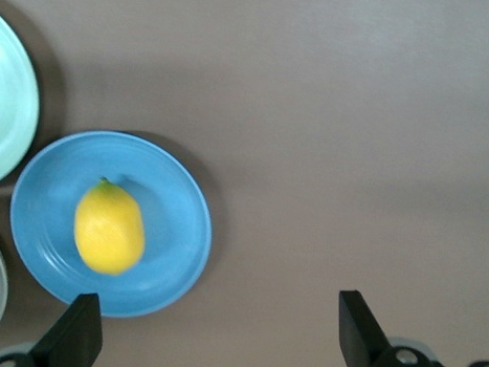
(1) Ignoring left-right and up-down, how far ahead of the fingers along the gripper's pointing direction is the blue plate at pixel [60, 174]?
A) 11.2 centimetres
B) 5.2 centimetres
C) 24.0 centimetres
Solution: C
(2) left or right of the jaws: the lemon at pixel [109, 220]
A) left
B) right
Solution: A
(3) Looking at the image, how far left or right of the fingertips is the blue plate at pixel [60, 174]?
A) right 17.3 centimetres
B) left 17.3 centimetres
Solution: B
